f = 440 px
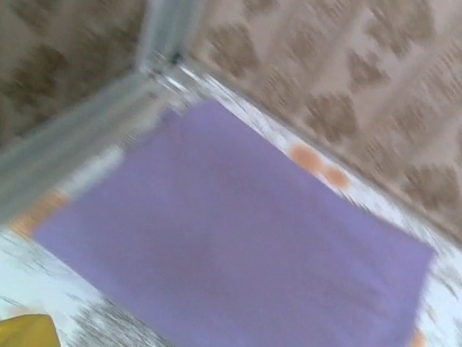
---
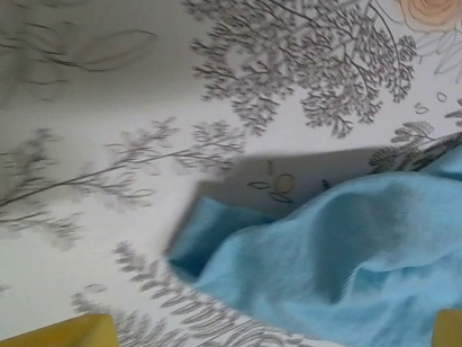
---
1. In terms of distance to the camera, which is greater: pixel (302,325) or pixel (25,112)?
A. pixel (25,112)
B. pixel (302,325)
B. pixel (302,325)
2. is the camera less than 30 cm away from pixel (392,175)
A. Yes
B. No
A. Yes
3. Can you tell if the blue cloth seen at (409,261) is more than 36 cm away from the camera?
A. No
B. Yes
A. No
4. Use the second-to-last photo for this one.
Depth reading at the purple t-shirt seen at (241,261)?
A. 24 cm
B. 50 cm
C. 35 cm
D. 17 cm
C. 35 cm
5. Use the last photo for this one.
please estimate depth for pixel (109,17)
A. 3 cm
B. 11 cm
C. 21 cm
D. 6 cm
B. 11 cm
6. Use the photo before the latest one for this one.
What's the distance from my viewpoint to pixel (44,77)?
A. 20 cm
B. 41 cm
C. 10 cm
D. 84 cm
B. 41 cm
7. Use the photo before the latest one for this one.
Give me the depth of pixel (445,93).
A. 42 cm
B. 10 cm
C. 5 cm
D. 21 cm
A. 42 cm
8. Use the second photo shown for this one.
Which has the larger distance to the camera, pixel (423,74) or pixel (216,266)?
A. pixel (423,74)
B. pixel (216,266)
A. pixel (423,74)
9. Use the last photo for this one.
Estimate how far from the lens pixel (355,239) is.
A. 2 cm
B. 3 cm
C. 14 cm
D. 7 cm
C. 14 cm
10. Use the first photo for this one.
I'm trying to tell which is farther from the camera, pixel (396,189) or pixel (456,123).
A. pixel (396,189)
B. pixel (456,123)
A. pixel (396,189)
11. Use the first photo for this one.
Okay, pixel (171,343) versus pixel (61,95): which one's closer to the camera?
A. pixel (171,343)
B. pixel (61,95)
A. pixel (171,343)
